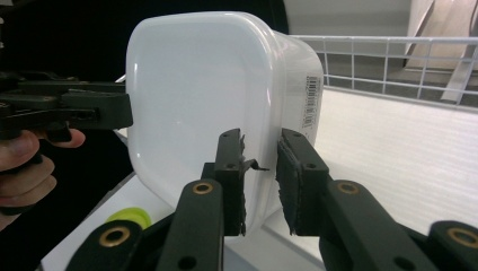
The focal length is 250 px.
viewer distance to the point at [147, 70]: 17.5 cm
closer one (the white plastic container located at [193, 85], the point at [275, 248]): The white plastic container located at [193, 85]
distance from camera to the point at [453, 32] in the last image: 153.8 cm
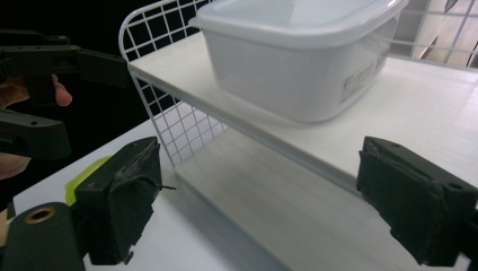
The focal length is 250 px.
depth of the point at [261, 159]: 39.9 cm
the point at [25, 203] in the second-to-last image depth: 20.1 cm
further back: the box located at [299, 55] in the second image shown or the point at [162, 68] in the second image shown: The point at [162, 68] in the second image shown
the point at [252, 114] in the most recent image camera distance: 18.1 cm
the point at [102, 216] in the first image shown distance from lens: 49.6 cm
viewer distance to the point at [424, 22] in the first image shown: 165.1 cm
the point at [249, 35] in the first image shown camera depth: 10.1 cm
